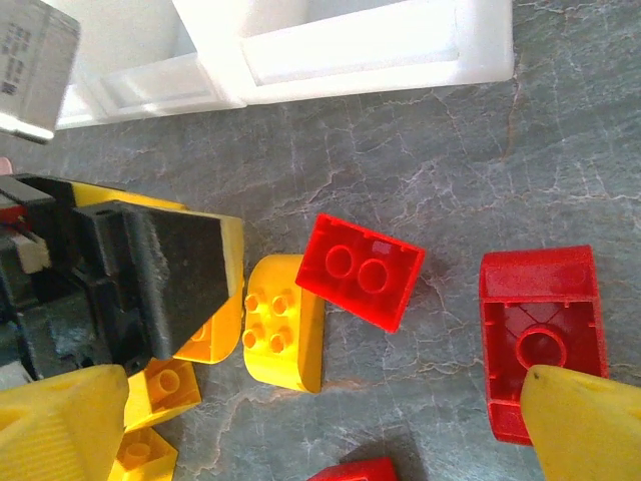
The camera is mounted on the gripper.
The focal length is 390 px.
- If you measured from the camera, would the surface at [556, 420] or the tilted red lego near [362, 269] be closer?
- the surface at [556, 420]
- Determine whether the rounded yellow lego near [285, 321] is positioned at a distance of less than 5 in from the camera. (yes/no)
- no
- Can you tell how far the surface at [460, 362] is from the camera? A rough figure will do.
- 6 in
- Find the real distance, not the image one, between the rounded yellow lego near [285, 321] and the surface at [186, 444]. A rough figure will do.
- 5 in
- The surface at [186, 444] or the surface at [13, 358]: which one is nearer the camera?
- the surface at [13, 358]
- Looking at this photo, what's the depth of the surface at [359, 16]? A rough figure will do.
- 5 in
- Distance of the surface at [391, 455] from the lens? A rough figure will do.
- 6 in
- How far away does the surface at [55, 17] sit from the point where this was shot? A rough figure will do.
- 5 in
